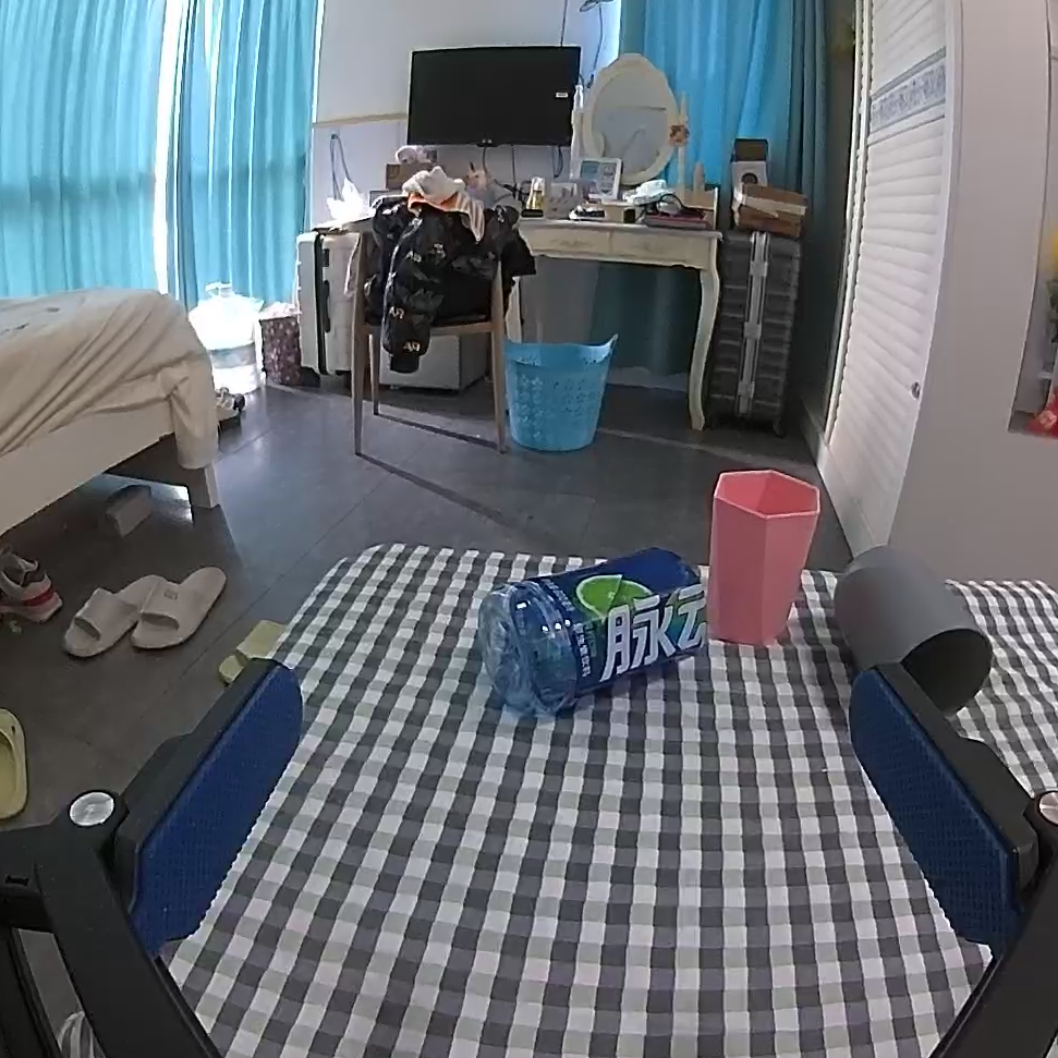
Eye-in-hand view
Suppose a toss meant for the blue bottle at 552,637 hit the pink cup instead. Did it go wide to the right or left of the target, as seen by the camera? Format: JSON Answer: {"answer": "right"}
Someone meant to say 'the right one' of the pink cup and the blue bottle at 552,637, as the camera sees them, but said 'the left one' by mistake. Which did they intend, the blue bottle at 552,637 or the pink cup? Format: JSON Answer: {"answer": "the pink cup"}
